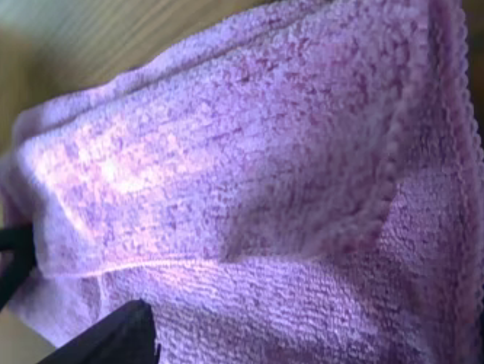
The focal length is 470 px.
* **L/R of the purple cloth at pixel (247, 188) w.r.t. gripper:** Left
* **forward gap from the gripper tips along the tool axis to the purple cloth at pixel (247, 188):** 2 inches
